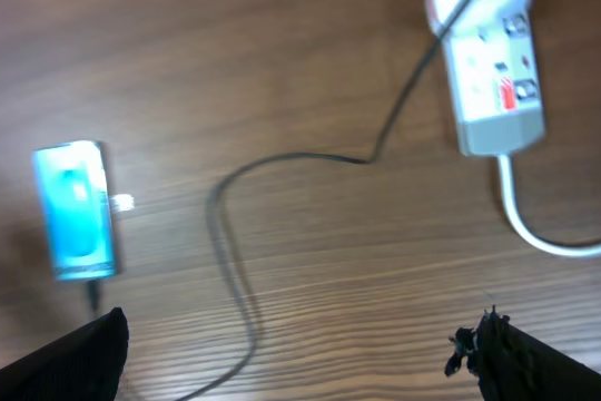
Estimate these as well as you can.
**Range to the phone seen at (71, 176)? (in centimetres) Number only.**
37.8

